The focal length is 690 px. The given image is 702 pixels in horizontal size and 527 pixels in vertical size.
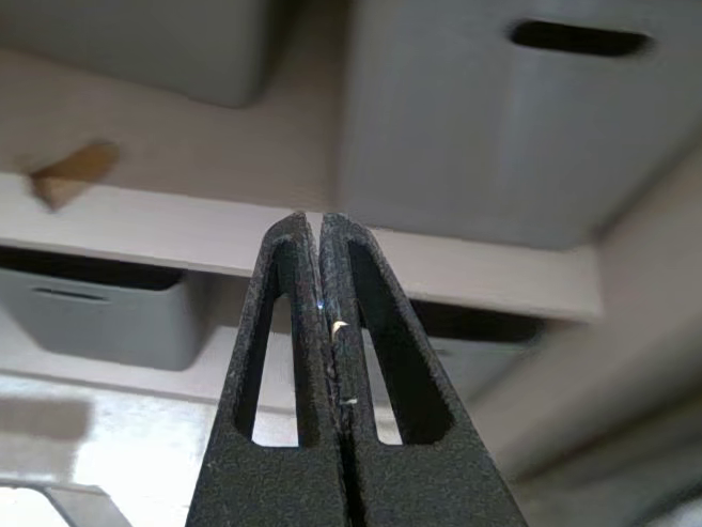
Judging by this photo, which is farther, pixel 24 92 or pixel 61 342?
pixel 61 342

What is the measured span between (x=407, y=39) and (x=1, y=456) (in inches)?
31.22

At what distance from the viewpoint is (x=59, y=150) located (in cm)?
61.2

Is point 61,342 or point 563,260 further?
point 61,342

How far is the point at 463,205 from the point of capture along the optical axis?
57.6cm

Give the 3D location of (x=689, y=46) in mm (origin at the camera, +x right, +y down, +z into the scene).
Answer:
(184, -120, 404)

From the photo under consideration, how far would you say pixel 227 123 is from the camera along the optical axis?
0.655m

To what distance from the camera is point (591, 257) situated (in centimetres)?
65.2

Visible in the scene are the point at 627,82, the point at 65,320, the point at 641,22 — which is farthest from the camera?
the point at 65,320

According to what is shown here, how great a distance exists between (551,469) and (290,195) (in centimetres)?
47.2

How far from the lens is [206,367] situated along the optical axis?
95.6 cm

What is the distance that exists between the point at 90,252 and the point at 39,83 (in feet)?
0.637

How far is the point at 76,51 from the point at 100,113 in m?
0.062

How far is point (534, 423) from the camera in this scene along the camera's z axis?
79.3cm

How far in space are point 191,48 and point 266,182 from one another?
135 mm

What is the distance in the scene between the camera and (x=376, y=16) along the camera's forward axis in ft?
1.305

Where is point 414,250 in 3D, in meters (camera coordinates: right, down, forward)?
(0.053, -0.011, 0.624)

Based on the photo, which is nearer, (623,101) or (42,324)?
(623,101)

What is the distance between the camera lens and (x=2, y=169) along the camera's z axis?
1.953ft

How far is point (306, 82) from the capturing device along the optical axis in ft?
2.267

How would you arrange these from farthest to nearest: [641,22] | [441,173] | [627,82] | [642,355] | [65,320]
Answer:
[65,320]
[642,355]
[441,173]
[627,82]
[641,22]

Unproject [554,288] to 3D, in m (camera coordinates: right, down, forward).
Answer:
(0.175, 0.021, 0.634)

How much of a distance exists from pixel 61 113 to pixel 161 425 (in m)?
0.481
